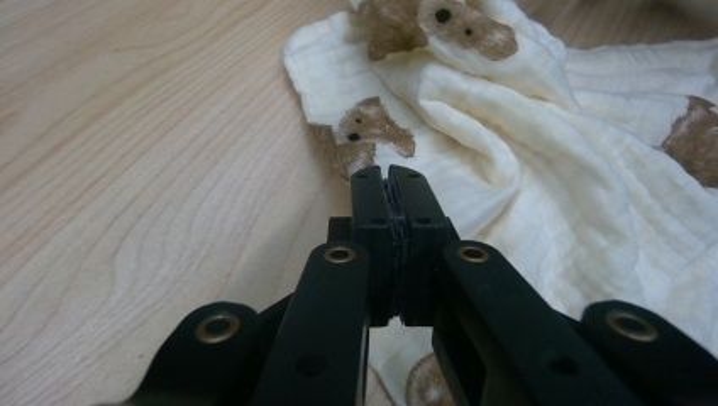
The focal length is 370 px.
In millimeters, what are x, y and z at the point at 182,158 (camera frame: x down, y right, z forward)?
(-17, -67, 140)

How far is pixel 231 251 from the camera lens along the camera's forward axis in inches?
5.06

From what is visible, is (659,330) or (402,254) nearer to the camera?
(659,330)

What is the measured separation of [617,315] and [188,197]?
0.426 feet

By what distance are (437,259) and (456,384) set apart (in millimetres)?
24

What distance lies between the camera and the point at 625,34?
0.208 m

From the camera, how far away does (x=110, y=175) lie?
133mm

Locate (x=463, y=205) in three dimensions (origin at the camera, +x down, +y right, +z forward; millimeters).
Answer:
(1, 35, 122)

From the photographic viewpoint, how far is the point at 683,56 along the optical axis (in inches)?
7.60

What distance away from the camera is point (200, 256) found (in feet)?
0.415

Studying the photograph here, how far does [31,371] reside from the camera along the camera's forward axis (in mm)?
107

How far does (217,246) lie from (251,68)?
8.1cm

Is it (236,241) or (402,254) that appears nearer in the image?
(402,254)

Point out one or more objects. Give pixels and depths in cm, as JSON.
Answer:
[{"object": "cloth", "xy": [542, 144], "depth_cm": 13.2}]

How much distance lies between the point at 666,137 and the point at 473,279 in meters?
0.157

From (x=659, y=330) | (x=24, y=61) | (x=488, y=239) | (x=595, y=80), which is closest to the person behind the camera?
(x=659, y=330)

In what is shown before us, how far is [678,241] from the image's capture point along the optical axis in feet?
0.434

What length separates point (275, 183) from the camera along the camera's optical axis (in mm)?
141
